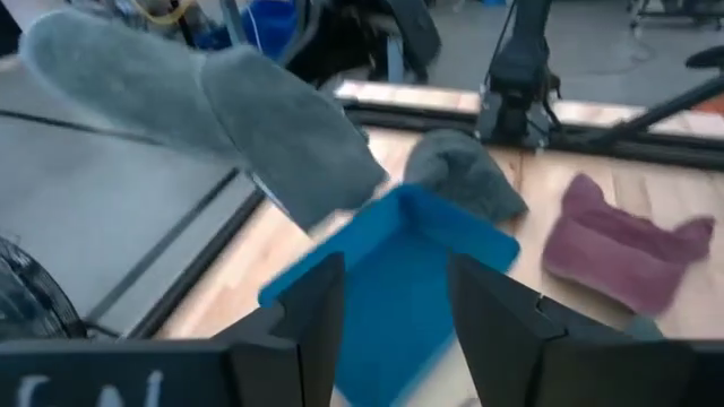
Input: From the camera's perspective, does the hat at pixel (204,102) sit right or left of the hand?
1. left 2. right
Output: 1.
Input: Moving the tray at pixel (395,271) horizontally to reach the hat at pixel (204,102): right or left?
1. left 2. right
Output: 1.
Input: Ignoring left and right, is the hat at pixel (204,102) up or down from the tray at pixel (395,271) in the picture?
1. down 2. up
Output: 2.
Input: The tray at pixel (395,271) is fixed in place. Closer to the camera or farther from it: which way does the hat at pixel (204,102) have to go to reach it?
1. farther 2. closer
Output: 1.
